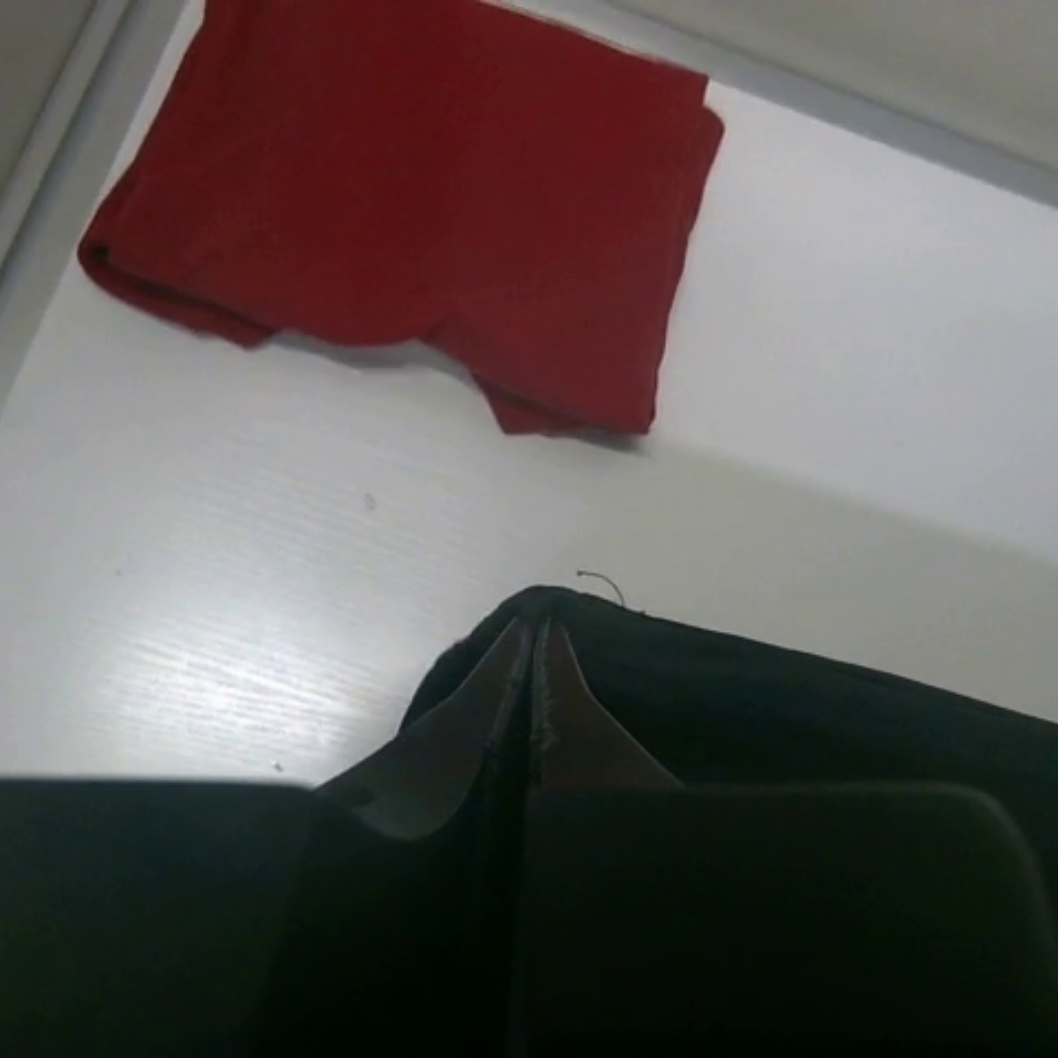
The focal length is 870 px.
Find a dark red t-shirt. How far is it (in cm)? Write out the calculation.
Pixel: (417, 199)
Endpoints: (162, 106), (679, 275)
Size in pixels = sqrt((679 - 162)^2 + (275 - 106)^2) = 544 px
Real size: about 23.9 cm
Depth = focal length * real size / size in pixels = 870 * 23.9 / 544 = 38.2 cm
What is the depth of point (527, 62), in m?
0.411
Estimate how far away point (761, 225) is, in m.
0.453
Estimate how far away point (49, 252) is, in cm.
38.2
